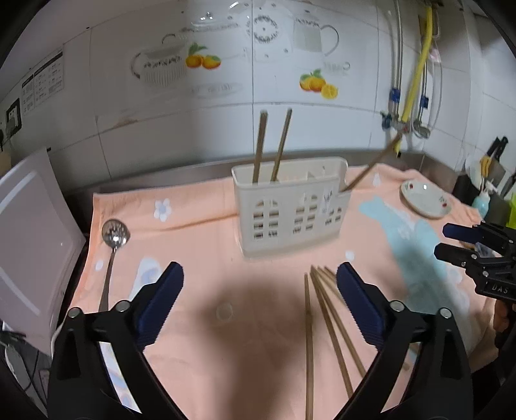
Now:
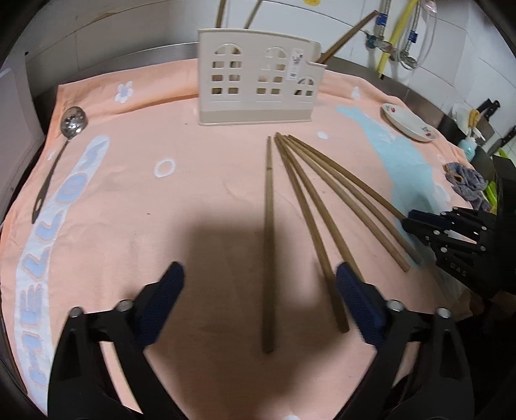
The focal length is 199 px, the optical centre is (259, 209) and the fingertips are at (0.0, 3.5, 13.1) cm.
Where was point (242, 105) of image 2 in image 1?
[280, 243]
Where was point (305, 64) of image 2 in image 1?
[335, 198]
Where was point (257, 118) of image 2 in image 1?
[294, 249]
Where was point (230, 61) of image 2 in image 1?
[269, 211]
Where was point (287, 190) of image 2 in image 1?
[322, 327]
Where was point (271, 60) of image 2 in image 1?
[305, 204]
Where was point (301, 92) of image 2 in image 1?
[331, 221]
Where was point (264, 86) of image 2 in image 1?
[299, 225]
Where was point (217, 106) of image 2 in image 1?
[259, 246]
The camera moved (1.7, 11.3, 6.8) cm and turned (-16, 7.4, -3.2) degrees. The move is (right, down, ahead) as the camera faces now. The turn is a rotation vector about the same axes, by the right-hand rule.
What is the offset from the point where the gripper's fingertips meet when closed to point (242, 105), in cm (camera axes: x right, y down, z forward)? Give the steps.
Same point in image 1: (280, 243)
Lens distortion: too large to triangulate
Depth by eye ≈ 25.5 cm
Right of the camera ≈ -2.5 cm
Down from the camera ≈ -14.6 cm
Offset = (right, down, depth) − fingertips = (-2.5, -14.6, 25.5) − (0.0, 3.5, 13.1) = (-2.5, -18.1, 12.4) cm
Would the fingertips close on that exact spot? no
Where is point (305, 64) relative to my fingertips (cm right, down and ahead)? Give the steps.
Same point in image 1: (335, 198)
Lens distortion: too large to triangulate
Depth by eye ≈ 22.5 cm
Right of the camera ≈ 6.6 cm
Down from the camera ≈ -20.6 cm
Offset = (right, down, depth) − fingertips = (6.6, -20.6, 22.5) − (0.0, 3.5, 13.1) = (6.6, -24.1, 9.4) cm
Would the fingertips close on that exact spot? no
